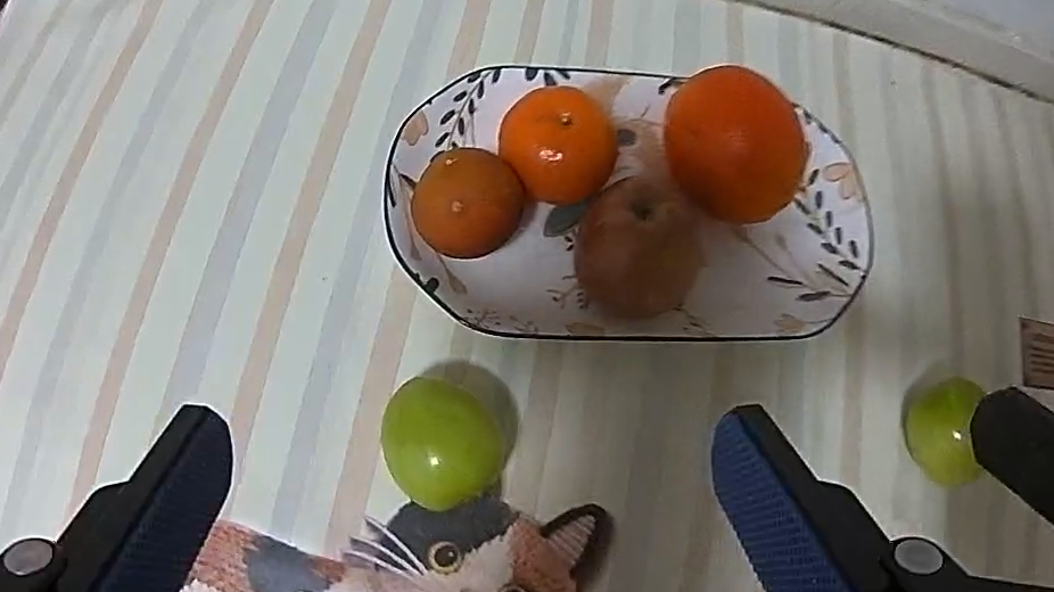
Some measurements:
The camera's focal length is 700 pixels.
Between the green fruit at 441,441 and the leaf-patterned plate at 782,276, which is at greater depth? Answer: the leaf-patterned plate
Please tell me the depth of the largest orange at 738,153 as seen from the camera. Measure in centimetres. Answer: 32.6 centimetres
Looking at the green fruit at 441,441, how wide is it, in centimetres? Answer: 5.0 centimetres
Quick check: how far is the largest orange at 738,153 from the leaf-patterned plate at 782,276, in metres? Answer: 0.087 metres
